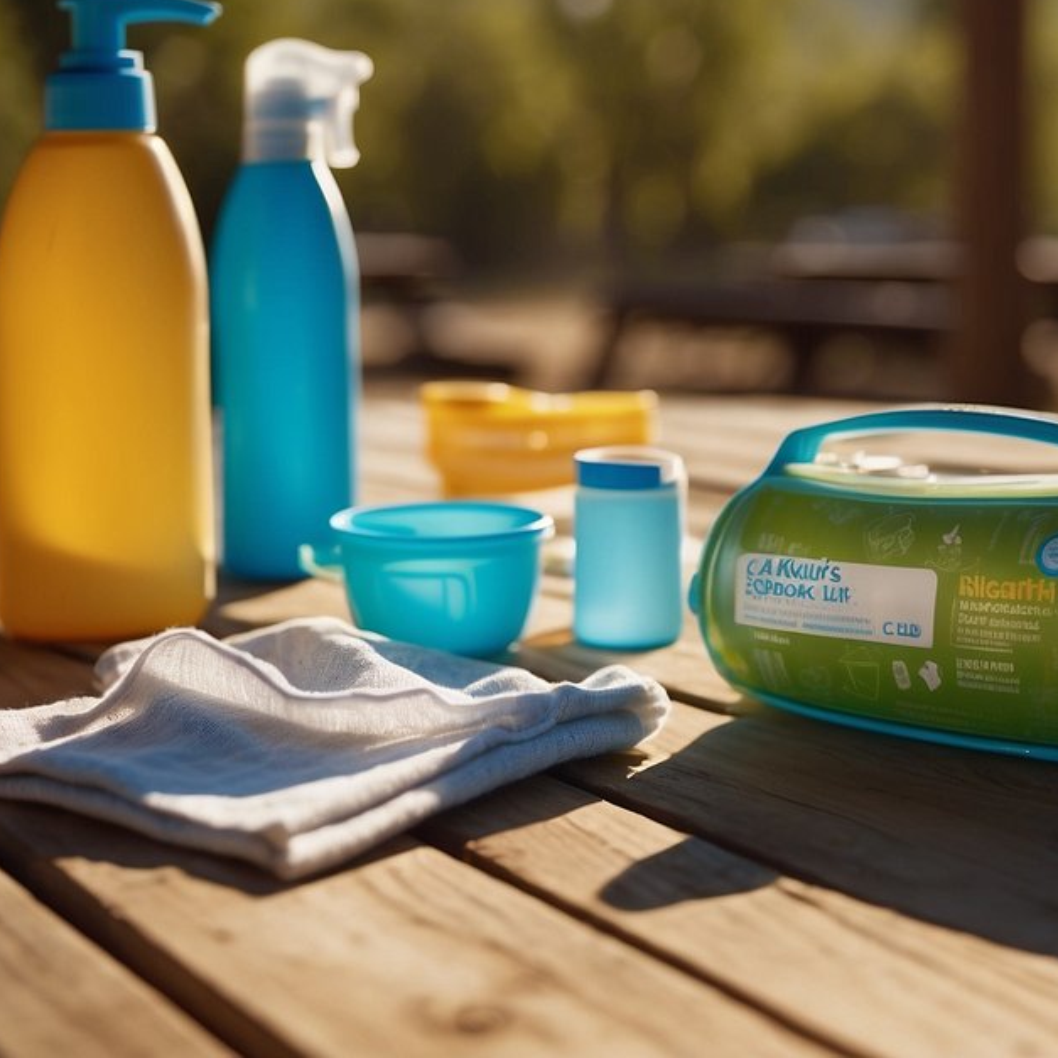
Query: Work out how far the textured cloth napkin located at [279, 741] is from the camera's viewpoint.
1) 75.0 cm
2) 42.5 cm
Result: 1
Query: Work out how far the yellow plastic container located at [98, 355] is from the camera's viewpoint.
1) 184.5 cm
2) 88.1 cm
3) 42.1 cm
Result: 2
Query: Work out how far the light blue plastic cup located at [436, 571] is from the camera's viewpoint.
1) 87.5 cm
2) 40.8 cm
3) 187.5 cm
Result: 1
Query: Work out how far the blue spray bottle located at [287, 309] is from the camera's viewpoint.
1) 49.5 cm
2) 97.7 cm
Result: 2
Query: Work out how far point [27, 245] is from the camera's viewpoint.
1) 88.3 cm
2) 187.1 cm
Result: 1
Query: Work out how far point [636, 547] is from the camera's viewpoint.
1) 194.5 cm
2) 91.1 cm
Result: 2
